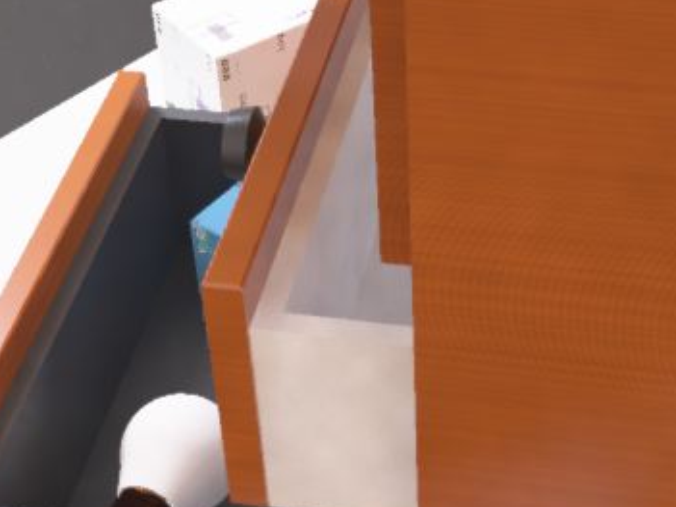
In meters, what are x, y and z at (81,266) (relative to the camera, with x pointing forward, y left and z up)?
(0.667, 0.101, -0.005)

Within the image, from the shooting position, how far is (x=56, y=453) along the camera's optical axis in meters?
0.651

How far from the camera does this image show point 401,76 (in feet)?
1.344

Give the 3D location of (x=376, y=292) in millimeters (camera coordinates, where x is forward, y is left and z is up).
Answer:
(599, -14, -14)

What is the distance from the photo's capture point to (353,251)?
58.3cm

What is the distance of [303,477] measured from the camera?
1.695 ft

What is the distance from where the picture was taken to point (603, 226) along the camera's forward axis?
0.406 m

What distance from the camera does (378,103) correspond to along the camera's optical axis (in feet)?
1.366

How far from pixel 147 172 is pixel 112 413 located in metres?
0.105

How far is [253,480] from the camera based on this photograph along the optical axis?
52.0 cm

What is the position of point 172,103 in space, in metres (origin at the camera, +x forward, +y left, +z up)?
(0.869, 0.085, 0.077)

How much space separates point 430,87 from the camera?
1.282 ft

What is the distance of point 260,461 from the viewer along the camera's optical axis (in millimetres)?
513
